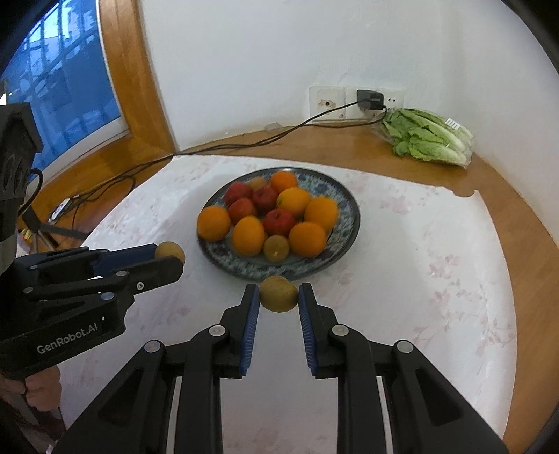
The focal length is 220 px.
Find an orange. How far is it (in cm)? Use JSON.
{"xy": [214, 222], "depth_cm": 20.0}
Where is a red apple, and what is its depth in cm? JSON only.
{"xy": [278, 221], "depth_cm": 19.8}
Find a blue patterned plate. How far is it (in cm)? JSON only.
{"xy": [220, 253], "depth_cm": 20.6}
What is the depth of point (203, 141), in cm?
45.6
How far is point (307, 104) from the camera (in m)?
0.433
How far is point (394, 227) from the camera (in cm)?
21.8
